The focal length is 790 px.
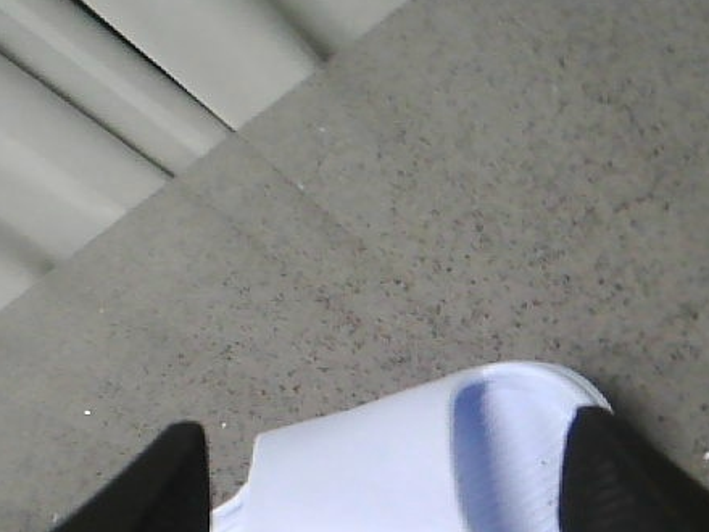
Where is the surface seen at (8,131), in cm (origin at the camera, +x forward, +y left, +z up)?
(64.9, 27.7, 10.8)

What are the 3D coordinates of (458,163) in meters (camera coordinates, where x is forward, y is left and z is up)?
(0.407, -0.054, 0.053)

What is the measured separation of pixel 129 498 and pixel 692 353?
215mm

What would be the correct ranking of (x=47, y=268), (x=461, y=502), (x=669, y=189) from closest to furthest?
(x=461, y=502), (x=669, y=189), (x=47, y=268)

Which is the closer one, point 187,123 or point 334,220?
point 334,220

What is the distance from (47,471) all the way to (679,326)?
16.48 inches

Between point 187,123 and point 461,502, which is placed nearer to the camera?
point 461,502

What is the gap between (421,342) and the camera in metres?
0.35

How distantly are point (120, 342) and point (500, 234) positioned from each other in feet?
1.04

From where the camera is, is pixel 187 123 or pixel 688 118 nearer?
pixel 688 118

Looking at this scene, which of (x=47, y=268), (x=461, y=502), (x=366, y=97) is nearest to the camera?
(x=461, y=502)

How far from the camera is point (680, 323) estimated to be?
266 millimetres

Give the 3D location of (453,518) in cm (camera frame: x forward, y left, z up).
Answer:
(23.3, -2.9, -7.4)

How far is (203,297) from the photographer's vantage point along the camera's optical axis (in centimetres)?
51.6

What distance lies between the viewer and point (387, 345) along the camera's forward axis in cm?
36.4

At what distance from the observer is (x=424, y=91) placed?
47.6 cm

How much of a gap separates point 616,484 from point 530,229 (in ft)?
0.85

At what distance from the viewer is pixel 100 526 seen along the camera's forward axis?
0.282 feet

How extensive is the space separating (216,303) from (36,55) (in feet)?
0.86

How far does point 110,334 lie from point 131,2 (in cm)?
23.7

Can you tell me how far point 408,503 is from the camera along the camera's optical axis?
0.24 meters

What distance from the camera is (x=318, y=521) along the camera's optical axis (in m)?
0.25

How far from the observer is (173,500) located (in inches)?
3.74
